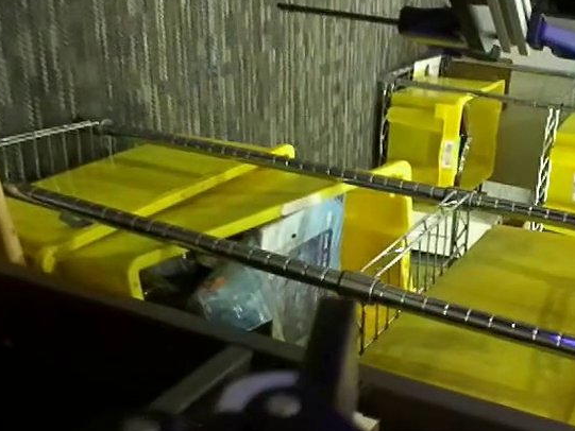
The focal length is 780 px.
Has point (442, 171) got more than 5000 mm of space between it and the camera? No.
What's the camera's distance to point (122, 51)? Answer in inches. I'd estimate 64.0 in.
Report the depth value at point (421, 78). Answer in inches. The camera is 108.9 in from point (421, 78).
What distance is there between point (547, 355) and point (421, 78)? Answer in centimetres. Roughly 203.2 cm.
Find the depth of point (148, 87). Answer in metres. Looks like 1.705 m.
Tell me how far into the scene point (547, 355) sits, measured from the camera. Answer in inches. Somewhere near 33.5 in.
